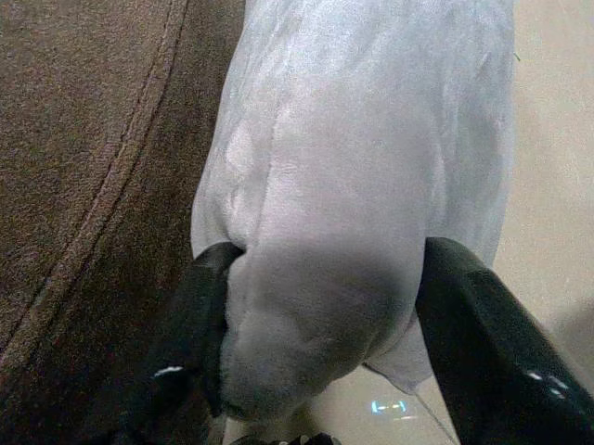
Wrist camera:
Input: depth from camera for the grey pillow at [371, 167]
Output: About 7.7 cm.
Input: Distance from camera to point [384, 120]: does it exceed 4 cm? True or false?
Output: True.
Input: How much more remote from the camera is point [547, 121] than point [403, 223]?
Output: About 38.8 cm.
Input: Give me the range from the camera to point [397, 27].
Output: About 9.3 cm.
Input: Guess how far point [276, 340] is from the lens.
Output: About 7.2 cm.
